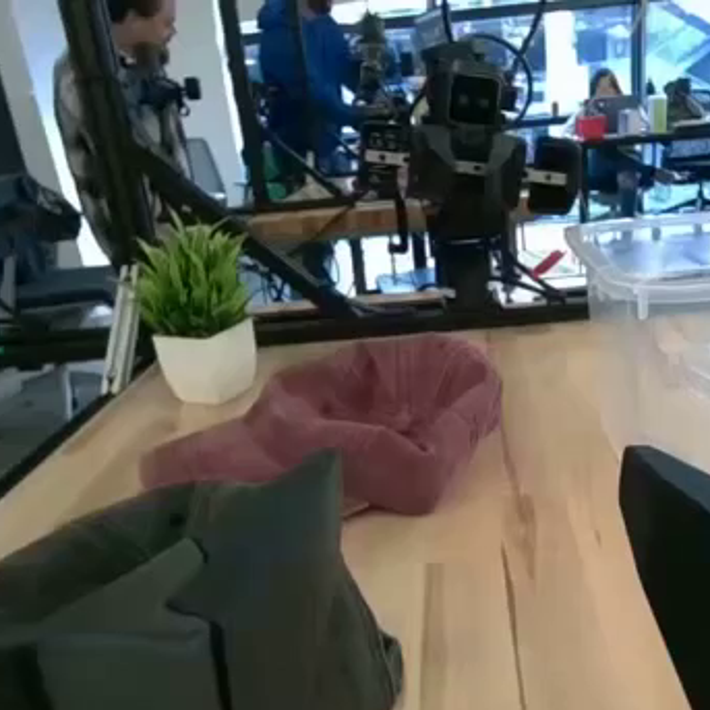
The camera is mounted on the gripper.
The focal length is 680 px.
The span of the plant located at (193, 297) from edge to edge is 85 mm.
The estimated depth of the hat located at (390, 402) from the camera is 537 mm.
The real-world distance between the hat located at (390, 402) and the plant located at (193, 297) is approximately 197 mm.
